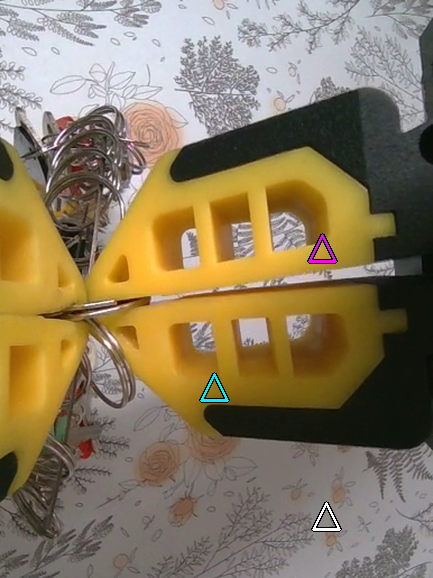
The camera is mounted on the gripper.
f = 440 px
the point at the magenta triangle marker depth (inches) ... 3
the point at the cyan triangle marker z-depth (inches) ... 3
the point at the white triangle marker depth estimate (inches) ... 13
